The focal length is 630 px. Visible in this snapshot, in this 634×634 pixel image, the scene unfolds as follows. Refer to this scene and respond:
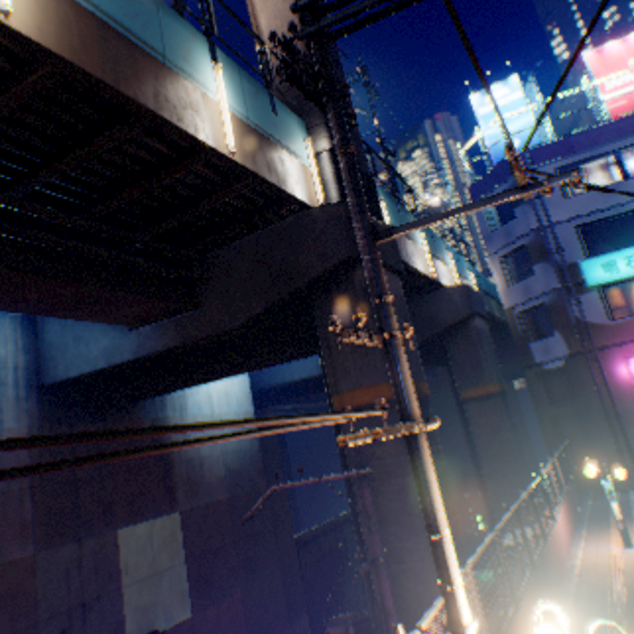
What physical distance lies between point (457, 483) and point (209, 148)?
52.6 meters

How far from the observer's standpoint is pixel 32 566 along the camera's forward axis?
53.1ft

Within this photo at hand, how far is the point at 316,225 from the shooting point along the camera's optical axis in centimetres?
1447

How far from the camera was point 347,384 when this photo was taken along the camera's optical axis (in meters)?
14.4

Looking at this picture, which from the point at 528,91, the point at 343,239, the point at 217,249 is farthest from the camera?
the point at 528,91

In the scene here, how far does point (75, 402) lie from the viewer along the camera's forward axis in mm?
18495

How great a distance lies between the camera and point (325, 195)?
15.1 m

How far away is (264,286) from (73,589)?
9393mm

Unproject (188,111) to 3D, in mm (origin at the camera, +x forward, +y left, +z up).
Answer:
(10176, 2194, 3514)

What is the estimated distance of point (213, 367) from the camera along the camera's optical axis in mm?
16945

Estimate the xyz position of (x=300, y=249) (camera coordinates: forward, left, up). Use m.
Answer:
(14.58, 0.41, 1.66)

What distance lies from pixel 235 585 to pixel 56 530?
8.57 meters

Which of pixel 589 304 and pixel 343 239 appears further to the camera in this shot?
pixel 589 304

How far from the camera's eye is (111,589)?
1837 cm

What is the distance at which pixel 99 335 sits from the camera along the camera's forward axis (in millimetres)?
16752

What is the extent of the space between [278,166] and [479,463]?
17.7m

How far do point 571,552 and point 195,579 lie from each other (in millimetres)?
11471

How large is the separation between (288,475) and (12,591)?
59561 mm

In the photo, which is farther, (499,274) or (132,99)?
(499,274)

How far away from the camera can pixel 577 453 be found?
3090 cm

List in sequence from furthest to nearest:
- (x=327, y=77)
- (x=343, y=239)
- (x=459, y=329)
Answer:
(x=459, y=329) > (x=343, y=239) > (x=327, y=77)

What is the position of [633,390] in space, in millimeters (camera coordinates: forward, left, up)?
(28673, -13556, -2901)

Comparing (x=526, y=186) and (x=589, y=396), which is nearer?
(x=526, y=186)
